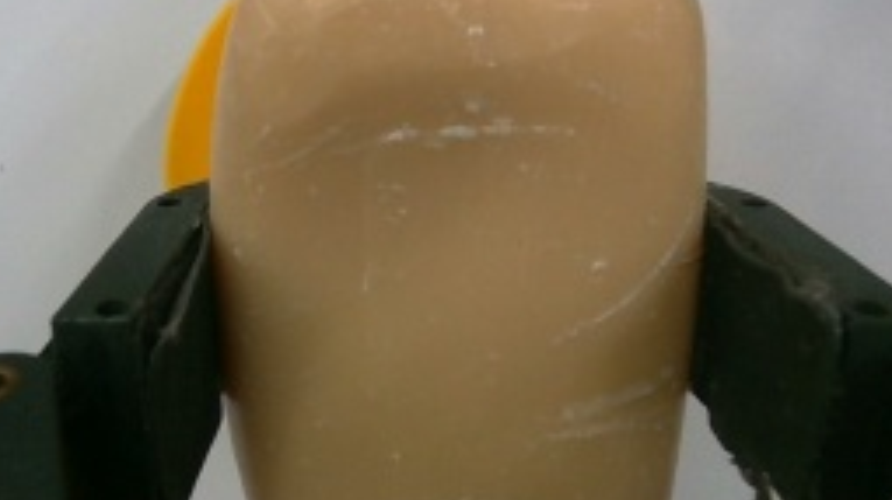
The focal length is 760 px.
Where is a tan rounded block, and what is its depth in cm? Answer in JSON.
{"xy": [459, 134], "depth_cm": 7.5}
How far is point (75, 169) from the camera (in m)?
0.227
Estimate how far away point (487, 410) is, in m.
0.078
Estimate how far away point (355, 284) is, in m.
0.078
